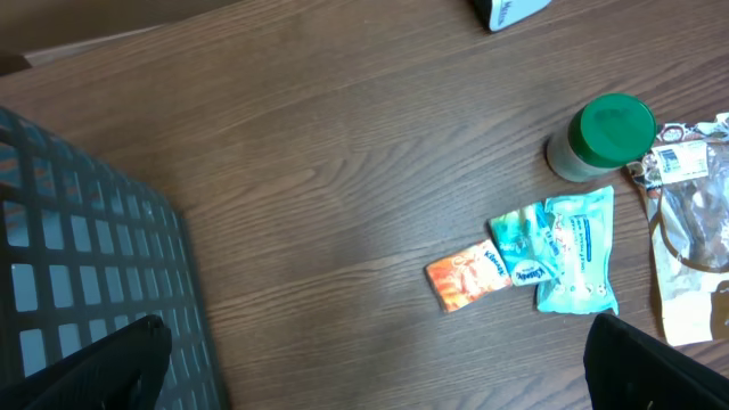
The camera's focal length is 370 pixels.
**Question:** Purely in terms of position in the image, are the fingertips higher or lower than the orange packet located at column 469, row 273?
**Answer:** lower

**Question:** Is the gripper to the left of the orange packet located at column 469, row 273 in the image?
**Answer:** yes

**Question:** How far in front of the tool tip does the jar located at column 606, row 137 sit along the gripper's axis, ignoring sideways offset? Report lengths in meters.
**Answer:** 0.254 meters

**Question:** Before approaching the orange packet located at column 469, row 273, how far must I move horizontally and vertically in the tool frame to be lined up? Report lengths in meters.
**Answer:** 0.105 meters to the right; 0.154 meters down

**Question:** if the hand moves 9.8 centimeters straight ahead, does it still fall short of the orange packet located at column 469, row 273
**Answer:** yes

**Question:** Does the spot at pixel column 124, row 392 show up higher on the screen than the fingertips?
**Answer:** no

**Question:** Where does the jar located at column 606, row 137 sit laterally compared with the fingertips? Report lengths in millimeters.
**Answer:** 217 millimeters to the right

